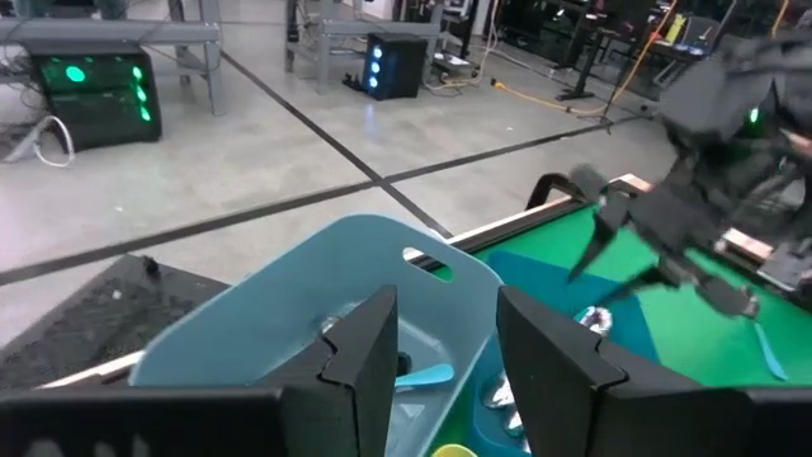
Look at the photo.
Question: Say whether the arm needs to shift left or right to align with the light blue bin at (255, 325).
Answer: left

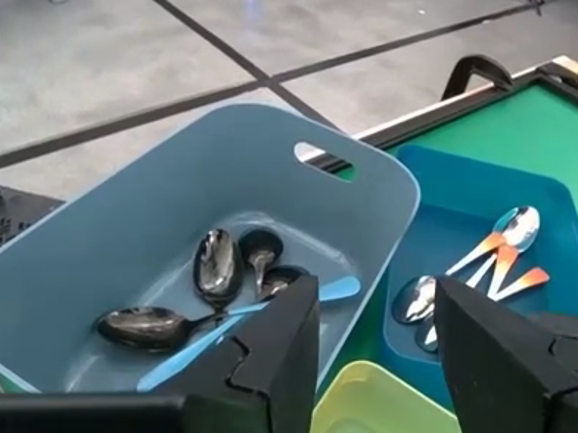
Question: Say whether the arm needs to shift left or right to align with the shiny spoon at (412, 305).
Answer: right

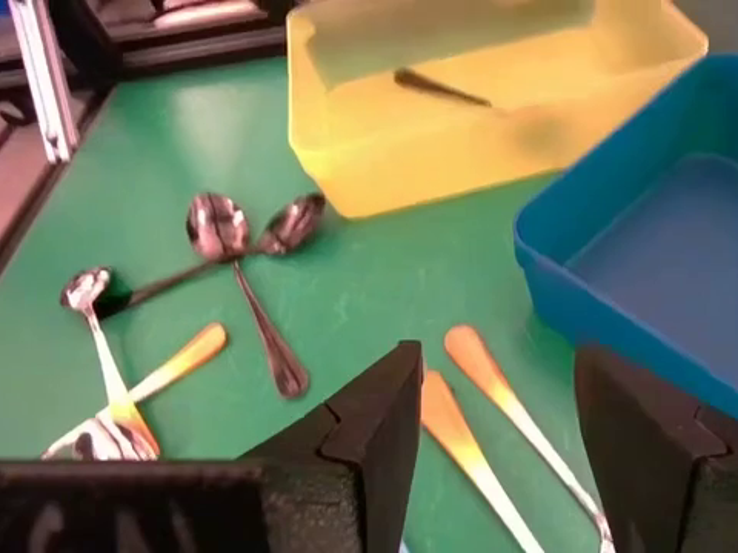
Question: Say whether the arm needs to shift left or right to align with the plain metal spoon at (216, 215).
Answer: left

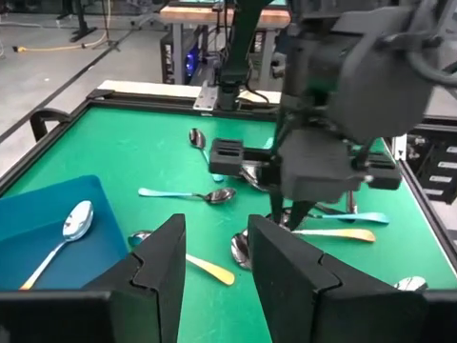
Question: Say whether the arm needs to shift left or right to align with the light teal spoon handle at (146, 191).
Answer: left

